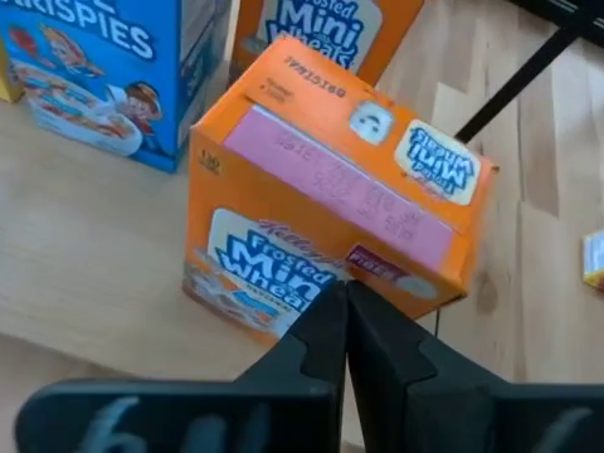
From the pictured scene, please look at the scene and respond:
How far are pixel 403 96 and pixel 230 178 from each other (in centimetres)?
30.9

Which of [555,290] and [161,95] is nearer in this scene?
[161,95]

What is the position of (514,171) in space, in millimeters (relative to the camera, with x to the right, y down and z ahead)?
(191, -49, 361)

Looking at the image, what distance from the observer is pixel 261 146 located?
3.54 inches

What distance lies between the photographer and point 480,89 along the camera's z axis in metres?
0.402

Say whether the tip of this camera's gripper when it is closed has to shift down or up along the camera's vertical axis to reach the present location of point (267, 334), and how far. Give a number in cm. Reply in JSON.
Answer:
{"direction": "down", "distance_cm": 2.6}

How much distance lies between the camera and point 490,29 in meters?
0.459

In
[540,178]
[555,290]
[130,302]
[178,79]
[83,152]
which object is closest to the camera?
[178,79]

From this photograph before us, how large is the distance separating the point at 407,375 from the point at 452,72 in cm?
40.7

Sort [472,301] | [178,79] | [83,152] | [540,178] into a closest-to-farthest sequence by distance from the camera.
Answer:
[178,79], [83,152], [472,301], [540,178]

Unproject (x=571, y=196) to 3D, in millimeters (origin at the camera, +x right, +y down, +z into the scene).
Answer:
(249, -27, 366)

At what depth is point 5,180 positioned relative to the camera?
0.632 feet

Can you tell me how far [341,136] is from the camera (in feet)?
0.316

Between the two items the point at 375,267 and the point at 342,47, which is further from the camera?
the point at 342,47

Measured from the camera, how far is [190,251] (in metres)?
0.141

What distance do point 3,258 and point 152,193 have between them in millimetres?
69

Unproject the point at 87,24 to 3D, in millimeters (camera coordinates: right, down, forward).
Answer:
(-78, -73, 149)

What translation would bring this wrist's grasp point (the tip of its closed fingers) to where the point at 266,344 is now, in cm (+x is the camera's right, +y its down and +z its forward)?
(-2.9, 3.4, 7.8)

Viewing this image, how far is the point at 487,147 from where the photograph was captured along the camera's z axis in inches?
14.38

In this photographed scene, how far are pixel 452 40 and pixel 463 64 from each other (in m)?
0.035

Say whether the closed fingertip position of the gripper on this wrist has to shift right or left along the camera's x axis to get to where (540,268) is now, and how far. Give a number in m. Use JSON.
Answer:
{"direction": "right", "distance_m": 0.177}

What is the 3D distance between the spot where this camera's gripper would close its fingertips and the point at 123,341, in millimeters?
115

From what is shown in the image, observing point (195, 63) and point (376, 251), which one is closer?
point (376, 251)

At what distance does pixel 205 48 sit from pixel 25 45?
7.1 cm

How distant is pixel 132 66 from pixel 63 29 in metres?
0.027

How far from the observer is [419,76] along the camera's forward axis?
15.13 inches

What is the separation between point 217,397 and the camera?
1.36 inches
